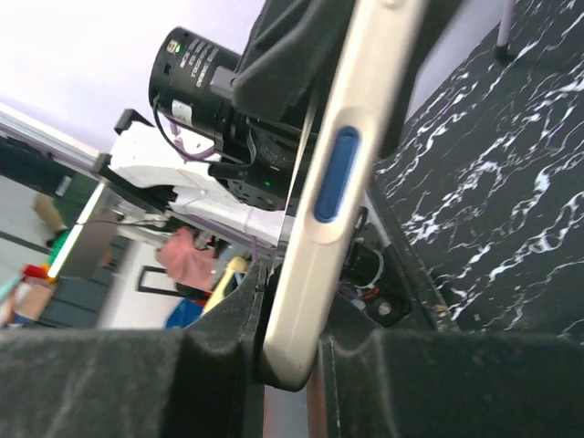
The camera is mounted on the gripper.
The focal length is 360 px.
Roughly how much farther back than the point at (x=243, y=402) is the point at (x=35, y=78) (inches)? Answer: 22.4 inches behind.
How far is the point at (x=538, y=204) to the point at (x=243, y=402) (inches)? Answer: It's about 17.7 inches.
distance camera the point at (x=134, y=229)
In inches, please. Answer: Its depth is about 55.1 inches.
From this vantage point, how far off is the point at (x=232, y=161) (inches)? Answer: Estimated at 10.9 inches.
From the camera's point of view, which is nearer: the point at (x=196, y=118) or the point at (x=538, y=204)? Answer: The closer one is the point at (x=196, y=118).
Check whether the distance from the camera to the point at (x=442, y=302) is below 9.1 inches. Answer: No
